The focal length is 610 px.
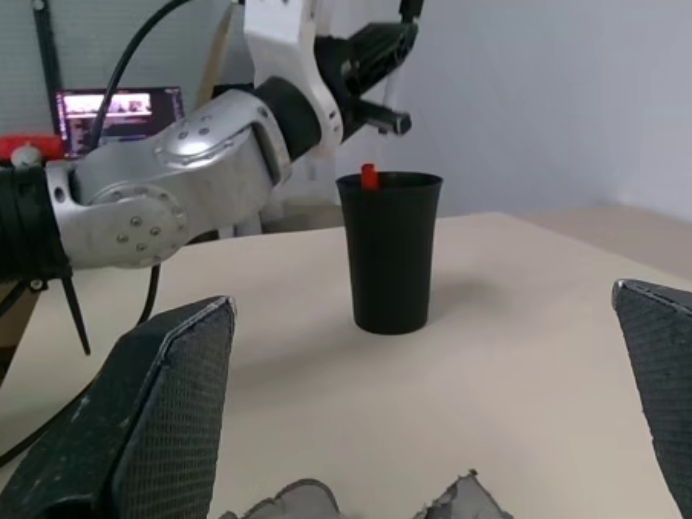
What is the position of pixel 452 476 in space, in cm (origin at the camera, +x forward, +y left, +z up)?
(29.7, -5.4, -10.9)

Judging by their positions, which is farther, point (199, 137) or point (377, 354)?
point (377, 354)

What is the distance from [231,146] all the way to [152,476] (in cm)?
26.7

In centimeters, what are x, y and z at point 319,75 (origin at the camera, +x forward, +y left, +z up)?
(34.3, 1.4, 10.3)

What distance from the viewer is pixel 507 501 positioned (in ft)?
0.91

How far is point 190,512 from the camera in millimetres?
76

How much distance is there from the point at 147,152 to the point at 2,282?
9.9 centimetres

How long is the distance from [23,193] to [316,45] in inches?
6.87

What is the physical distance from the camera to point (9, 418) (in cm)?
36.6

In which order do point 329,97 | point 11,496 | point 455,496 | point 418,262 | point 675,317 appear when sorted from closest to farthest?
point 11,496 < point 675,317 < point 455,496 < point 329,97 < point 418,262

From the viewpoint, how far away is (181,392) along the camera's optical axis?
0.07 metres

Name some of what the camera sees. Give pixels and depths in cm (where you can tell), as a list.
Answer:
- black cup (391, 250)
- red marker (368, 175): 45.1 cm
- lit screen (118, 106)

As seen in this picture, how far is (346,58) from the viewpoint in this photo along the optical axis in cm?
36.2

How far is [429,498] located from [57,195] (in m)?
0.24

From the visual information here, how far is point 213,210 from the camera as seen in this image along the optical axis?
0.33 m

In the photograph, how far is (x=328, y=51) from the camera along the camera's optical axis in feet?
1.16

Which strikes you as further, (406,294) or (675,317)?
(406,294)

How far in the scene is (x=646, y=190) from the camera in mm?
829
